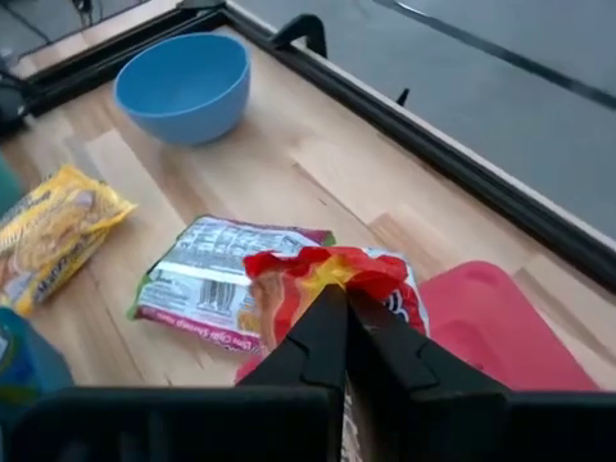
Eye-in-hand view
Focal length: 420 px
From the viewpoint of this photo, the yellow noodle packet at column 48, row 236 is 37 centimetres away.
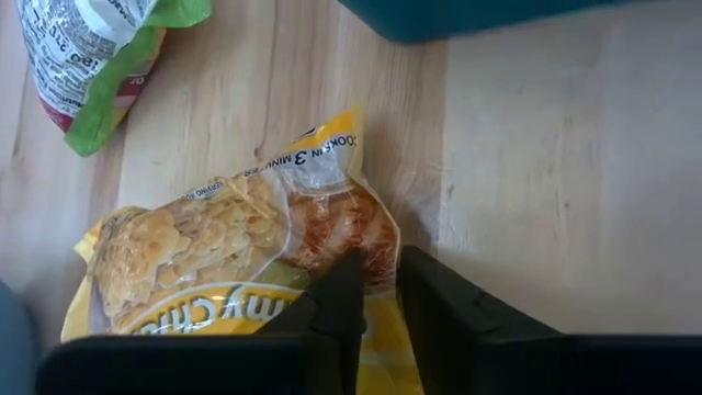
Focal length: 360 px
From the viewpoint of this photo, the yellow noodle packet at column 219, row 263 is 10 centimetres away.
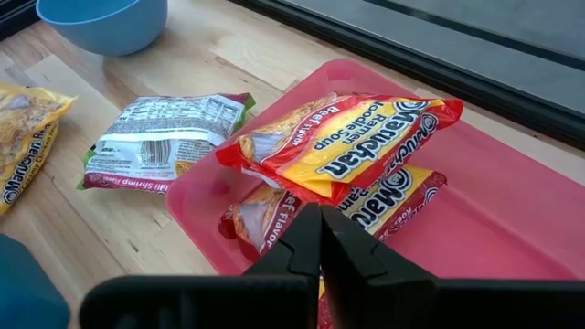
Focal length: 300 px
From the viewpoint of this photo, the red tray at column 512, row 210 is 24 centimetres away.
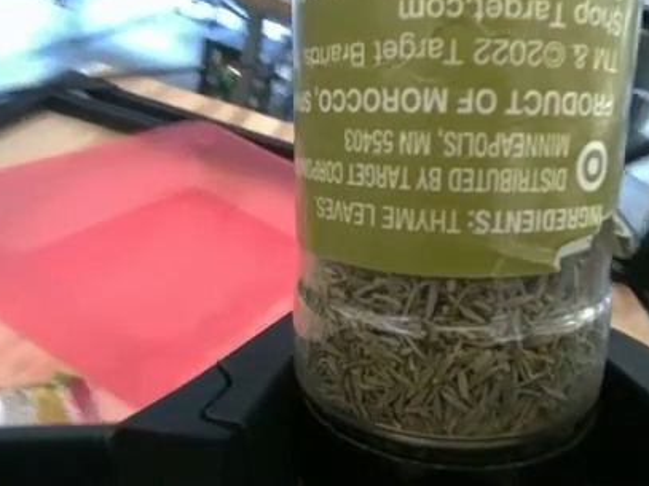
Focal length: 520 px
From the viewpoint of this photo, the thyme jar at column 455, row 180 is 6 centimetres away.
